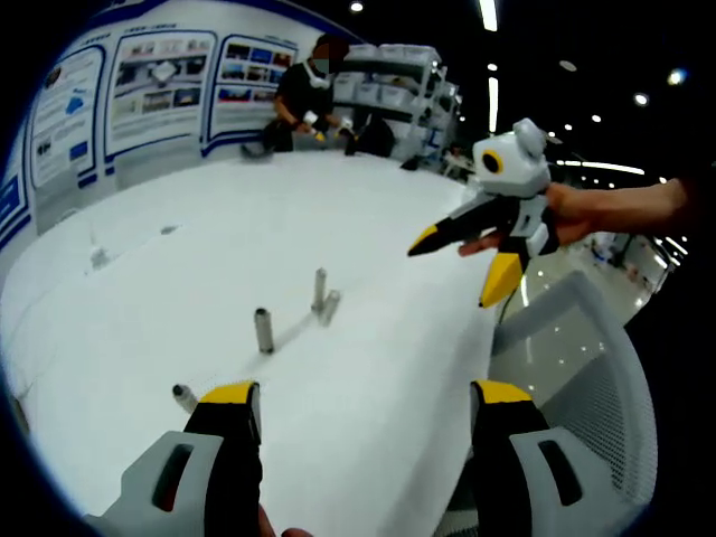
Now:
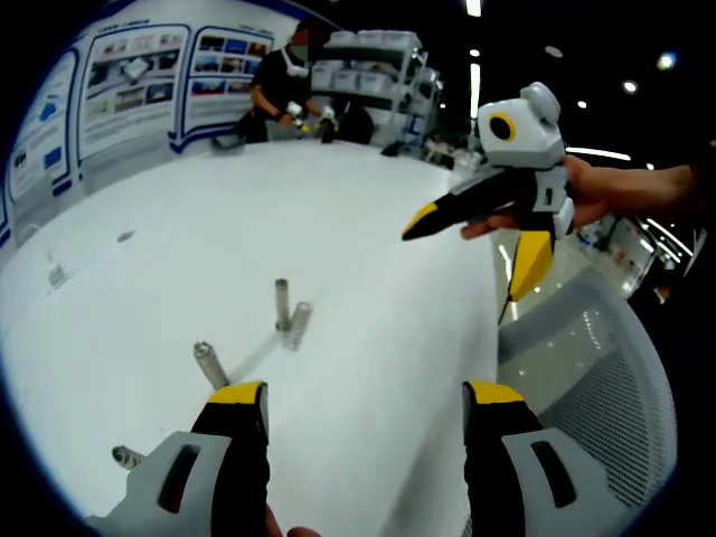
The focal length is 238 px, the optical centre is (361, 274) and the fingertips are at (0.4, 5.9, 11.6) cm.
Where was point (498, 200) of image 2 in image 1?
[487, 224]
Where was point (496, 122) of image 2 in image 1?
[487, 158]
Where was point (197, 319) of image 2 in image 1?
[233, 303]
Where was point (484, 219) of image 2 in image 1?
[477, 239]
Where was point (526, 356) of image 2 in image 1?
[515, 351]
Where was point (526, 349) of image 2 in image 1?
[516, 345]
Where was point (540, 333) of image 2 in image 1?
[530, 331]
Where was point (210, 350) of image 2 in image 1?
[268, 316]
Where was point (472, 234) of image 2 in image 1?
[468, 251]
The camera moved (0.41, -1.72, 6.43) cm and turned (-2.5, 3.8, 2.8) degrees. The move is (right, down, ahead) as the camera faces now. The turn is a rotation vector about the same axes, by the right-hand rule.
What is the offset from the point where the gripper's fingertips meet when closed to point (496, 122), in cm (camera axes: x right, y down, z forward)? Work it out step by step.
Same point in image 1: (487, 158)
Lens distortion: too large to triangulate
Depth ≈ 14.6 cm
Right of the camera ≈ 11.3 cm
Down from the camera ≈ -12.8 cm
Offset = (right, down, depth) − fingertips = (11.3, -12.8, 14.6) − (0.4, 5.9, 11.6) = (10.9, -18.7, 3.0) cm
Between the fingers? no
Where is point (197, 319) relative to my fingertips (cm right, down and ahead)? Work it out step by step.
Same point in image 1: (233, 303)
Lens distortion: too large to triangulate
Depth ≈ 20.0 cm
Right of the camera ≈ -17.0 cm
Down from the camera ≈ 4.7 cm
Offset = (right, down, depth) − fingertips = (-17.0, 4.7, 20.0) − (0.4, 5.9, 11.6) = (-17.4, -1.2, 8.4) cm
Between the fingers? no
